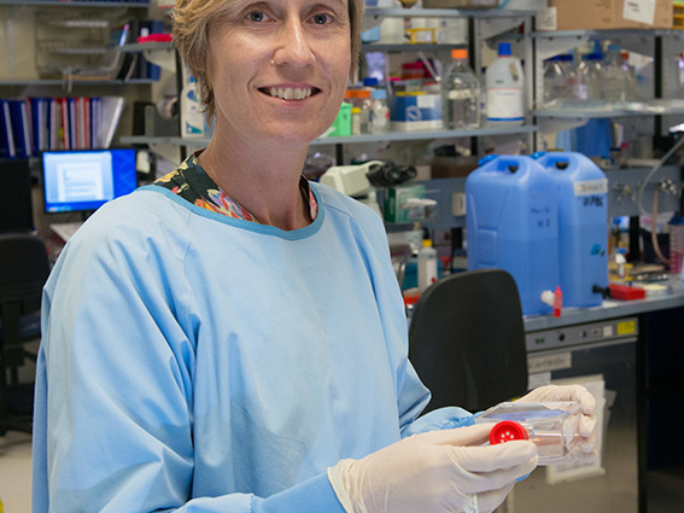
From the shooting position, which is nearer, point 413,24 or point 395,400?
point 395,400

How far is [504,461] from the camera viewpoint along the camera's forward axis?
0.99 m

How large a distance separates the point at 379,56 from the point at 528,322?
7.91 feet

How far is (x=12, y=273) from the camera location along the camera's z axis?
4755mm

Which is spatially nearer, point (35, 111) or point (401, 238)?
point (401, 238)

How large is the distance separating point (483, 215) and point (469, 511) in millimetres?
2440

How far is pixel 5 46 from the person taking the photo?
19.8 ft

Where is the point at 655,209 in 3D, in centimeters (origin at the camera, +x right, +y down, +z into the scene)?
(126, -19, 415)

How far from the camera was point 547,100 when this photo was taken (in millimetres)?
3993

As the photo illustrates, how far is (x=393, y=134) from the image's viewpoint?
11.5 ft

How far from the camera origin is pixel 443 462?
98cm

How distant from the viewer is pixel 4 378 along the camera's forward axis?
199 inches

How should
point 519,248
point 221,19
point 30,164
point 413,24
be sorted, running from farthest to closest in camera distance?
point 30,164
point 413,24
point 519,248
point 221,19

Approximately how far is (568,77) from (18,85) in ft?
10.7

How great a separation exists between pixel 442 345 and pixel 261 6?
1.78m

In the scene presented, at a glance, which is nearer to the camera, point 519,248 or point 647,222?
point 519,248

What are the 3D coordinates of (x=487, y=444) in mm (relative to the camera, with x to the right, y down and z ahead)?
(142, 183, 1025)

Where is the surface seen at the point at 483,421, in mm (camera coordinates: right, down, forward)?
(148, 173, 1106)

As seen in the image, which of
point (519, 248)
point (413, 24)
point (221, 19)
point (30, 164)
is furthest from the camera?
point (30, 164)

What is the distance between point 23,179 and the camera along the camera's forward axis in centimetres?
543

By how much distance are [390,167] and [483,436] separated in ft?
7.68

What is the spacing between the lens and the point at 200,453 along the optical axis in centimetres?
106

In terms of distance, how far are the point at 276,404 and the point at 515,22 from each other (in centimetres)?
299
